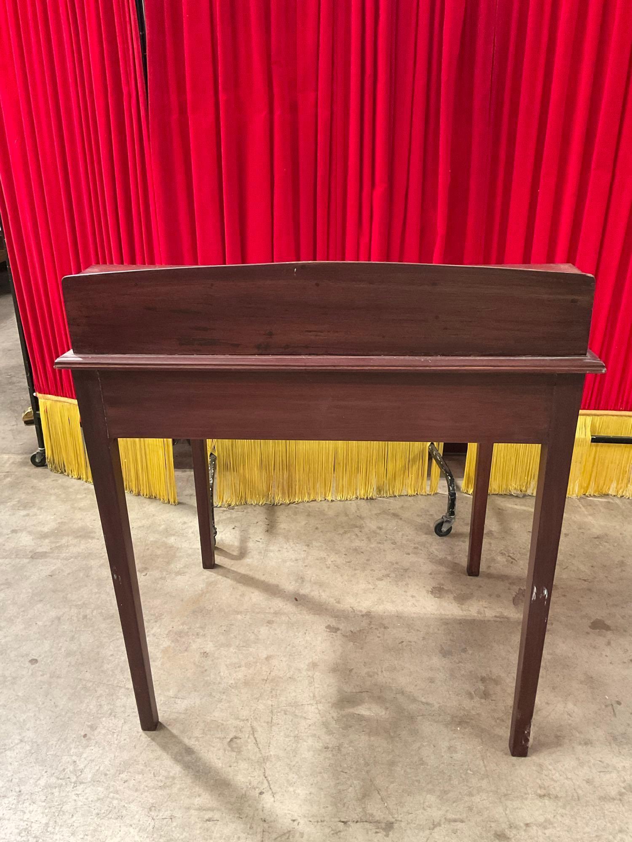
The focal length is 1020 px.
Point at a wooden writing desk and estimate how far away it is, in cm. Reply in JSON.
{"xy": [333, 385], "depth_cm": 175.0}
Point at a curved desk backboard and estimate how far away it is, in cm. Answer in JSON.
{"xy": [333, 308], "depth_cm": 168.3}
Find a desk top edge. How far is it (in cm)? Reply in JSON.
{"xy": [333, 363], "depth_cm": 170.6}
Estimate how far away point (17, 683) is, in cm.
224.6
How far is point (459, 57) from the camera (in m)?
2.530
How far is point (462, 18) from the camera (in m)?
2.462
